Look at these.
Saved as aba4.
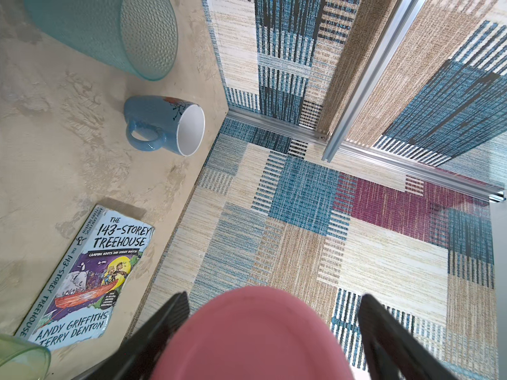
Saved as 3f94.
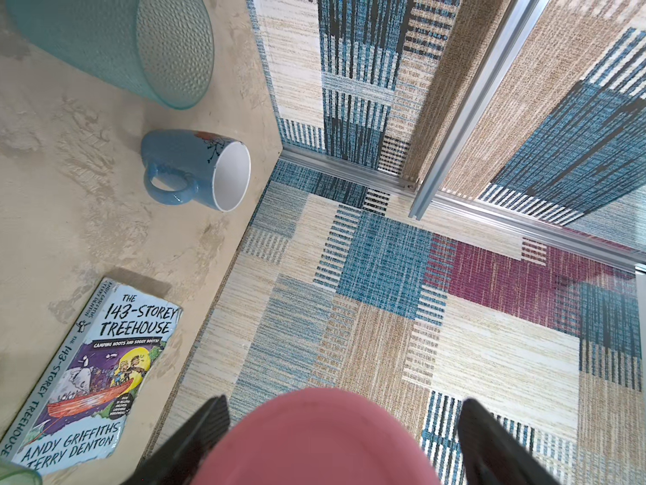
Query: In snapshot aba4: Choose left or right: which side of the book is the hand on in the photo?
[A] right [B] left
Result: [A] right
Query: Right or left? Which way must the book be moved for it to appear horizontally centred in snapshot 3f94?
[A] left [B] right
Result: [B] right
